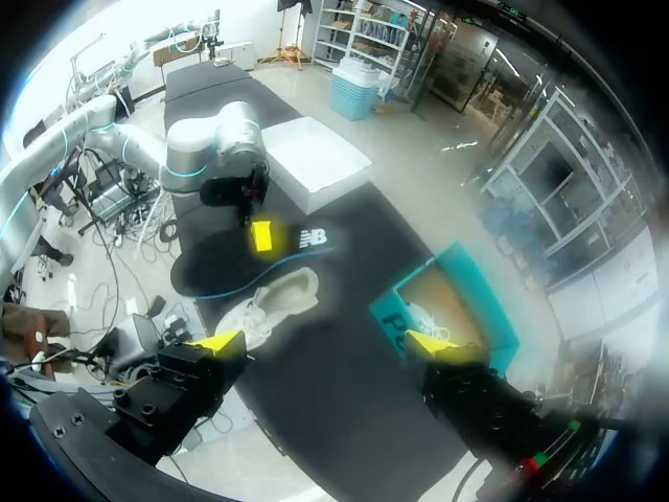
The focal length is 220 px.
(1) Is the point at [140, 266] set back farther from the camera than the point at [251, 432]?
Solution: yes
(2) How far from the camera would you say the shoebox at pixel [460, 303] is? Use a full sentence.
Solution: Relative to the camera, the shoebox at pixel [460, 303] sits at a depth of 61.7 centimeters.
(3) Camera-to-shoe at pixel [277, 303] range? Use a full sentence.
Solution: Along the camera's viewing axis, the shoe at pixel [277, 303] is 49.3 centimeters out.
(4) Depth estimate for the point at [248, 302], please. Use a full sentence.
Solution: Along the camera's viewing axis, the point at [248, 302] is 51.3 centimeters out.
(5) From this vantage point, how far off is the point at [390, 138]? Use a full sentence.
Solution: The distance between the lens and the point at [390, 138] is 237.2 centimeters.
(6) What is the true 3D distance from the shoebox at pixel [460, 303] to the shoe at pixel [277, 303]? Use a full sentence.
Solution: The actual distance between the shoebox at pixel [460, 303] and the shoe at pixel [277, 303] is close to 56.8 centimeters.
